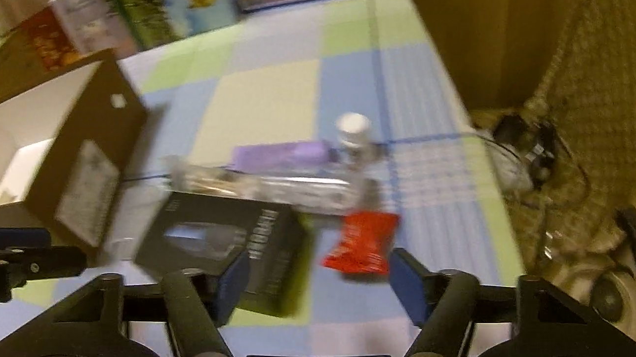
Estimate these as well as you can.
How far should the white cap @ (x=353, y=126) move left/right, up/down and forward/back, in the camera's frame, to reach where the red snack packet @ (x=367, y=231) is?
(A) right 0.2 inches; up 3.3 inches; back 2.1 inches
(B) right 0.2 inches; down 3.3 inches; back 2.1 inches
B
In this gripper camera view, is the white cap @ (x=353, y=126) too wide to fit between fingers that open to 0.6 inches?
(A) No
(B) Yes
B
